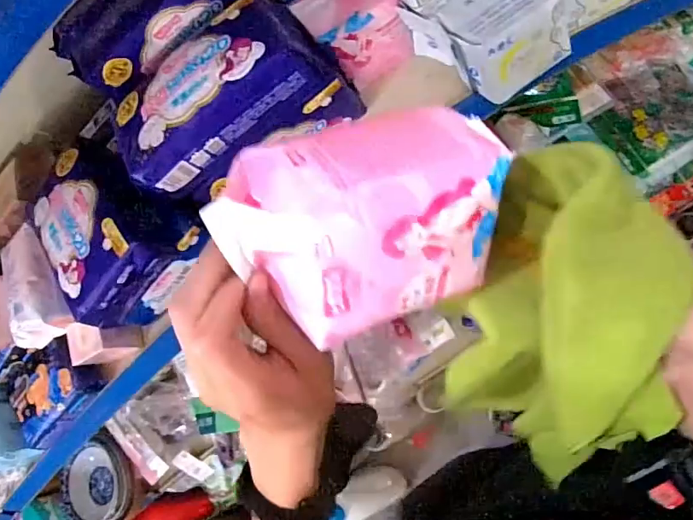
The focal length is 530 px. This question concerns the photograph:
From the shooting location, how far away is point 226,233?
209 millimetres

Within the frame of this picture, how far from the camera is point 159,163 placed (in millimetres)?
408

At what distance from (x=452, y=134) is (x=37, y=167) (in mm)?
444

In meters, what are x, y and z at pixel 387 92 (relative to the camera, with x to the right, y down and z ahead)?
(0.035, -0.163, 0.487)

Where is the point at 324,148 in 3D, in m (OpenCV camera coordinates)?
(-0.010, -0.046, 0.213)

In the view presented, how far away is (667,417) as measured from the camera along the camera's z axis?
238mm

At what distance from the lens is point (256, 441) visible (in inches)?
11.19

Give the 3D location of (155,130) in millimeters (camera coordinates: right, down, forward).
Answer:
(-154, -110, 397)

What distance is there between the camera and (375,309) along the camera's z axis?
0.233 m

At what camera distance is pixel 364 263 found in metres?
0.213

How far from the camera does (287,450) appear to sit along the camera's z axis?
0.276 metres

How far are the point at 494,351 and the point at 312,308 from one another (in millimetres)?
101

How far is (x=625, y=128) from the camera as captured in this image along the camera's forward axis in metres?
0.667

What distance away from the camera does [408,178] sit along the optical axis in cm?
20.6
